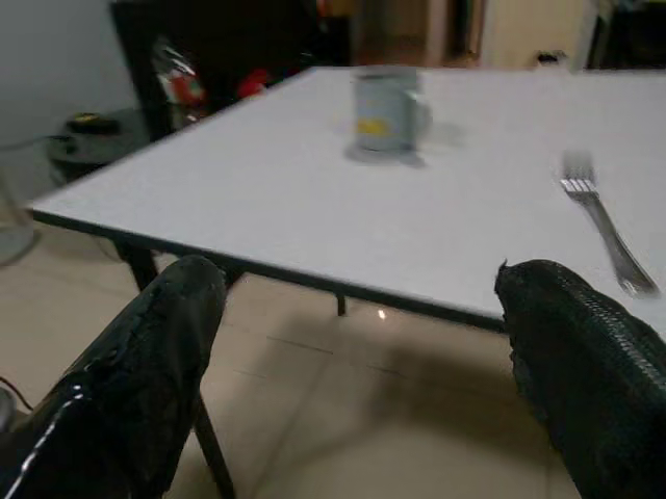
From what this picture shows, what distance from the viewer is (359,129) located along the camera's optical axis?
0.447 m

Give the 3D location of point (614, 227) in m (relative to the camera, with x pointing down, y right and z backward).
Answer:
(-0.013, 0.200, -0.298)

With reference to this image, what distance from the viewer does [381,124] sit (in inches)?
17.18

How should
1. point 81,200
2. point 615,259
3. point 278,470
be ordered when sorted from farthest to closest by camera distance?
1. point 278,470
2. point 81,200
3. point 615,259

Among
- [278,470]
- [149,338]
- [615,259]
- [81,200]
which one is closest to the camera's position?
[149,338]

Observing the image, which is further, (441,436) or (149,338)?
(441,436)

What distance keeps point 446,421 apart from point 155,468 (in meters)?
0.885

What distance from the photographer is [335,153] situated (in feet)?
1.502

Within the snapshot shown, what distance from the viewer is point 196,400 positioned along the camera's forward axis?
0.271 ft

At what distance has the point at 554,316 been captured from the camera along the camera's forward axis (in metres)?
0.078

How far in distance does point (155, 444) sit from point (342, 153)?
414mm

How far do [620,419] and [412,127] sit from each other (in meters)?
0.409

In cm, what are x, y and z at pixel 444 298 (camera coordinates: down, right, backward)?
(3.2, 6.8, -25.5)

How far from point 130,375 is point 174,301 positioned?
1.7 cm

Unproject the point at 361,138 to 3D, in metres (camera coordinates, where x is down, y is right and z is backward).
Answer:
(-0.114, 0.031, -0.451)

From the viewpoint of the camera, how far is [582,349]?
2.75 inches

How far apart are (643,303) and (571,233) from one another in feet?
0.241

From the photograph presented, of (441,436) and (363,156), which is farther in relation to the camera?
(441,436)

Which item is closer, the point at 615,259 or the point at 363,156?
the point at 615,259

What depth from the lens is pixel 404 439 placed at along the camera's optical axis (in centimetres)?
83.1

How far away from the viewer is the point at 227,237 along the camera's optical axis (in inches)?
13.22

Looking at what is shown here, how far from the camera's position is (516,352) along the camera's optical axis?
0.307 ft

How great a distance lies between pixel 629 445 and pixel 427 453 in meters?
0.848
